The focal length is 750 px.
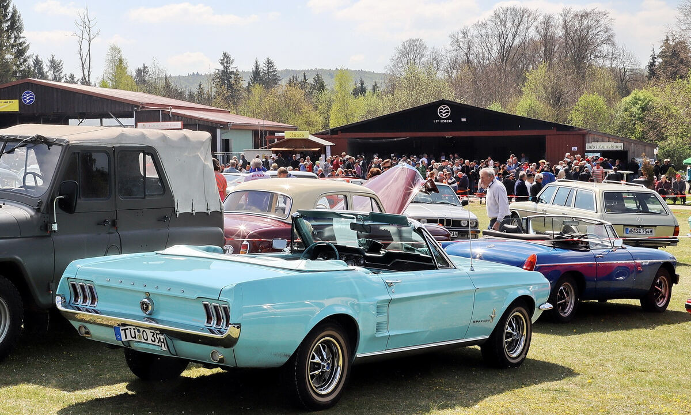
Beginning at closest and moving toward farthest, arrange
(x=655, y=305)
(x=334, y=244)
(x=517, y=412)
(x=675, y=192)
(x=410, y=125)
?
(x=517, y=412)
(x=334, y=244)
(x=655, y=305)
(x=675, y=192)
(x=410, y=125)

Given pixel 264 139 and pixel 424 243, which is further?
pixel 264 139

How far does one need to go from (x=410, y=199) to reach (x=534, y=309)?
19.3 ft

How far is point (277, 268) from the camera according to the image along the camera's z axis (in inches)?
217

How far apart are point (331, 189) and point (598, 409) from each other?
18.7ft

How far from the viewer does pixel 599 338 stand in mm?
9023

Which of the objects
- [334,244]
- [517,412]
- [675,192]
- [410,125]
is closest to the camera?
[517,412]

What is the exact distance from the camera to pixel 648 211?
1627 cm

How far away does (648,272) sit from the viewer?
1060 cm

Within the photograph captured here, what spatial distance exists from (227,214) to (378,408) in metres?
5.51

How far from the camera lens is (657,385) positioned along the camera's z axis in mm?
6953

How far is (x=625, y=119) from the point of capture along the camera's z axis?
69.1 metres

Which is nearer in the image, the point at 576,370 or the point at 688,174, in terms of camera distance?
the point at 576,370

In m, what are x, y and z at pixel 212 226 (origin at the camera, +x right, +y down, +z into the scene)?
(-1.53, 0.22, 8.66)

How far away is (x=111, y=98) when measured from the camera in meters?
40.7

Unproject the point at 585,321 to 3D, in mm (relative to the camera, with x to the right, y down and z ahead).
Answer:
(3233, 1541, 10164)

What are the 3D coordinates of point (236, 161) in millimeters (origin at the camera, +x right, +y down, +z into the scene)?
(-4504, -1913, 31125)

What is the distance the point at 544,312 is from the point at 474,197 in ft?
67.9

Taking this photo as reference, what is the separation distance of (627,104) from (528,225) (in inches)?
2528

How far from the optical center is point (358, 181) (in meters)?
18.4

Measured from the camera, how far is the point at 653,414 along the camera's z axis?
19.7 feet

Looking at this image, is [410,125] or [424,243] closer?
[424,243]

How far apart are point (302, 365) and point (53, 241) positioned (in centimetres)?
316
